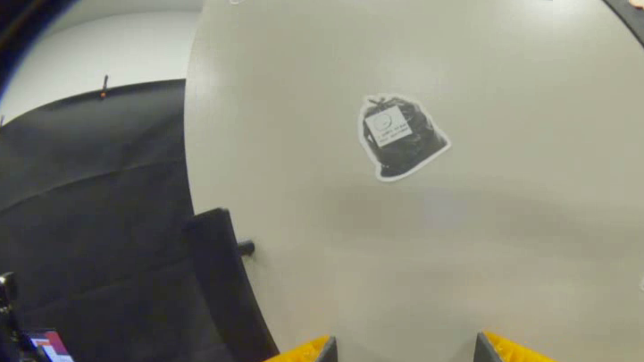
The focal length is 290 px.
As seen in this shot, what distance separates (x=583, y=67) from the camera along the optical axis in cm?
10.4

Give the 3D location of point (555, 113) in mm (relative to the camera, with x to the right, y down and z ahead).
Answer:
(117, -48, 111)

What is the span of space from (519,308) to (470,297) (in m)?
0.030

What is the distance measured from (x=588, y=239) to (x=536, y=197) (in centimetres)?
4.1

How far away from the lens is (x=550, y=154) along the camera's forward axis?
0.111 metres

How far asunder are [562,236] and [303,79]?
186 millimetres

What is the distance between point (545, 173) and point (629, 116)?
0.080 metres

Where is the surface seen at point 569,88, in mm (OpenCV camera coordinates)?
(128, -68, 108)

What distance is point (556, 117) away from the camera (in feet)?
0.363

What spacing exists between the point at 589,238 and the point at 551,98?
9.0cm

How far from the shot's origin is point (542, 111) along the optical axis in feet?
0.376

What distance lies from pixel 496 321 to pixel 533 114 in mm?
130

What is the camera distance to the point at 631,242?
82 mm

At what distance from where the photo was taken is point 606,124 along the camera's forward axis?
3.80 inches

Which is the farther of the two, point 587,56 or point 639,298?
point 587,56

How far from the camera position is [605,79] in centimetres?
9.7

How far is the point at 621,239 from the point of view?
3.38 inches

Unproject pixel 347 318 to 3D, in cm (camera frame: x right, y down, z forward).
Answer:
(1.1, 9.1, 15.0)

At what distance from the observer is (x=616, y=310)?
0.256ft

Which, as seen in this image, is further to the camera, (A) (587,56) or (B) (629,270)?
(A) (587,56)
